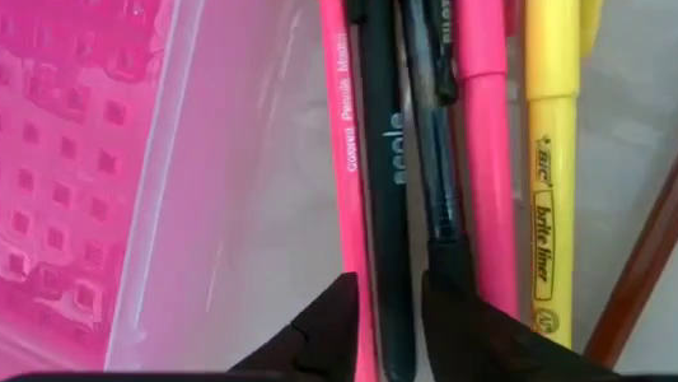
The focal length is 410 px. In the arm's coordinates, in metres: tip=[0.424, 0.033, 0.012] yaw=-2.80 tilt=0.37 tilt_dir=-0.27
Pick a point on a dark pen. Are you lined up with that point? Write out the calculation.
Dark pen: at (384, 177)
Where the gripper would land: (388, 286)
Error right in the picture: about 0.000 m
Error up in the picture: about 0.029 m
Picture right, in the arm's axes = (cos(yaw), sin(yaw)) = (cos(-2.80), sin(-2.80)) = (-0.942, -0.335)
Picture up, in the arm's axes = (-sin(yaw), cos(yaw)) = (0.335, -0.942)
Move = error right * picture right + error up * picture up = 0.000 * (-0.942, -0.335) + 0.029 * (0.335, -0.942) = (0.010, -0.027) m
Goal = tip + move = (0.424, 0.033) + (0.010, -0.027) = (0.434, 0.006) m
Length of the move = sqrt(0.010^2 + (-0.027)^2) = 0.029 m
Lined up (within 0.02 m)? 0.029 >= 0.02, so no
